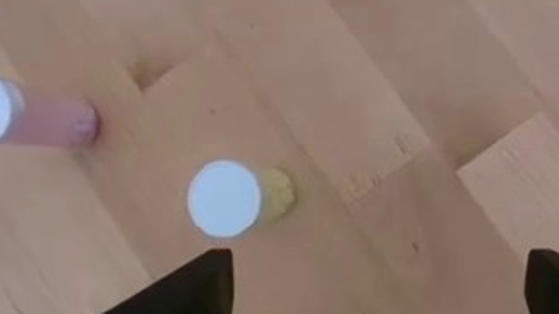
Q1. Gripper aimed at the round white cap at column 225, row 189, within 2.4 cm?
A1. no

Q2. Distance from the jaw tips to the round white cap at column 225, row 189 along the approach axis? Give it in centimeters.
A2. 8.1 cm

